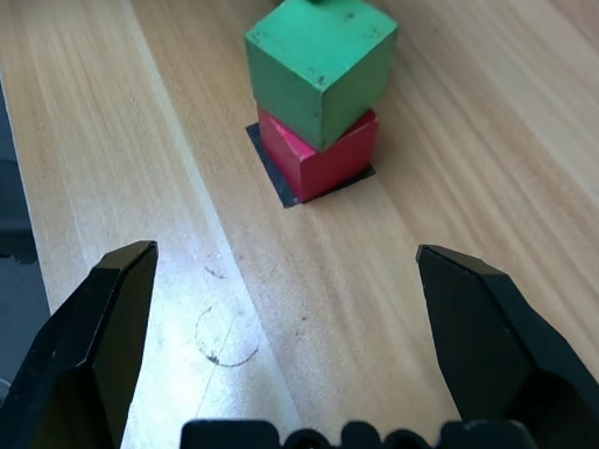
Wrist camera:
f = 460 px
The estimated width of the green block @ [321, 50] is six centimetres.
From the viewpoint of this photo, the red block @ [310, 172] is twenty centimetres away.
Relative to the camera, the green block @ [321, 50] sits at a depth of sixteen centimetres.
